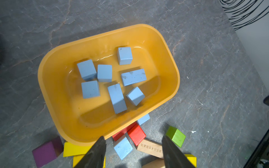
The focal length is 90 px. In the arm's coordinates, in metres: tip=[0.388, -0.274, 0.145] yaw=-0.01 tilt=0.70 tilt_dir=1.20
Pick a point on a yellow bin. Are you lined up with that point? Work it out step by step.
Yellow bin: at (48, 87)
Where the gripper would land if it went straight down: (121, 122)
Error right in the picture ≈ -0.118 m
Error up in the picture ≈ 0.057 m
Picture right, in the arm's axes = (cos(yaw), sin(yaw)) = (cos(-0.01), sin(-0.01)) = (1.000, -0.010)
Picture up, in the arm's axes = (-sin(yaw), cos(yaw)) = (0.010, 1.000)
Move = error right * picture right + error up * picture up = -0.118 * (1.000, -0.010) + 0.057 * (0.010, 1.000) = (-0.117, 0.058) m
Goal = tip + move = (0.388, -0.274) + (-0.117, 0.058) = (0.271, -0.216) m
Length of the move = sqrt((-0.117)^2 + 0.058^2) = 0.131 m
Lined up (within 0.02 m)? 0.131 >= 0.02, so no
